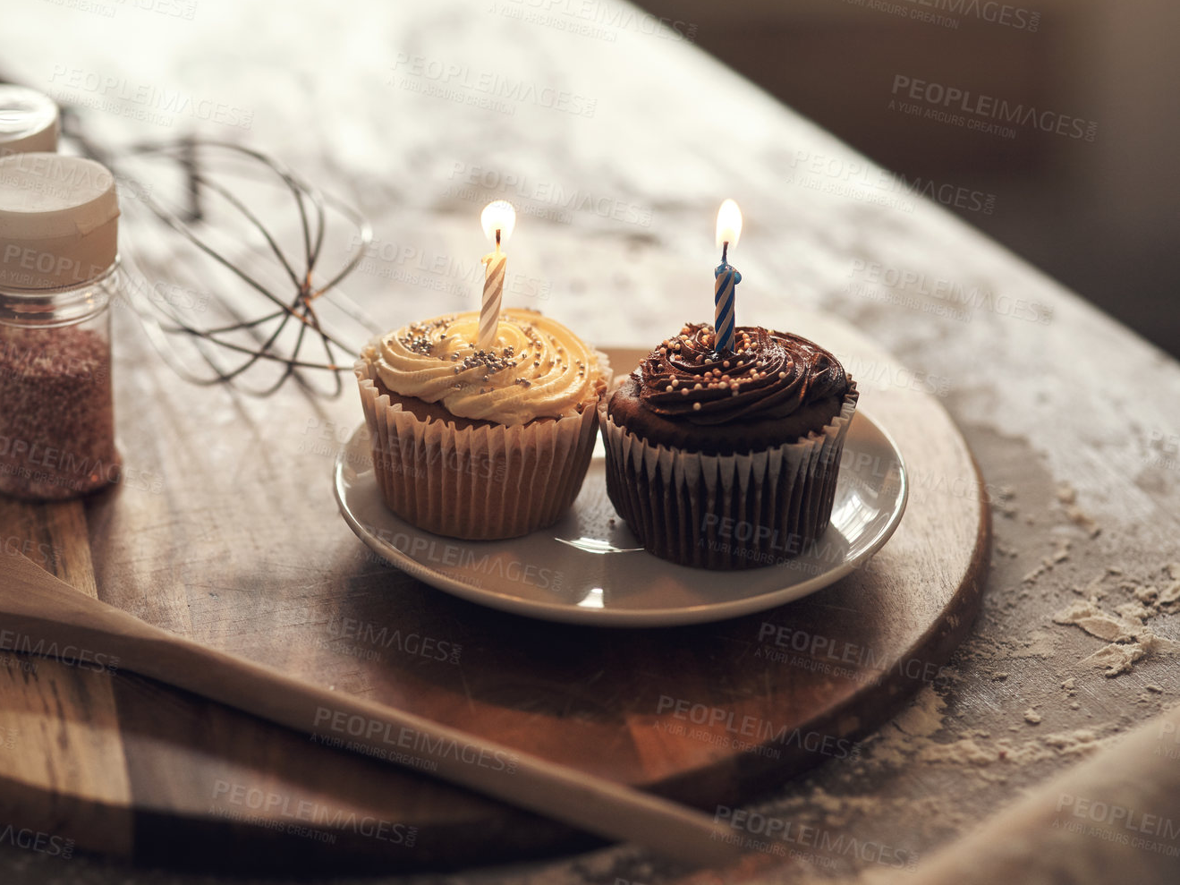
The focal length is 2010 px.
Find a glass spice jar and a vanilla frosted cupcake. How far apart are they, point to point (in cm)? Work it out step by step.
Glass spice jar: at (44, 321), depth ≈ 58.2 cm
Vanilla frosted cupcake: at (482, 421), depth ≈ 55.3 cm
Offset in the image plane ≈ 12.9 cm
Depth offset = 58.2 - 55.3 = 2.9 cm
Total distance = √(offset in the image plane² + depth offset²) = √(12.9² + 2.9²) = 13.2 cm
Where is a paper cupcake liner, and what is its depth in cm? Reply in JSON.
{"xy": [726, 495], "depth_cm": 54.0}
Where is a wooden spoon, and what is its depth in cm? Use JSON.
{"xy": [34, 608], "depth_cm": 52.9}
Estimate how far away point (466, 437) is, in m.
0.550
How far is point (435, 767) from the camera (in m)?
0.495
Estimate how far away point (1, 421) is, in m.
0.596
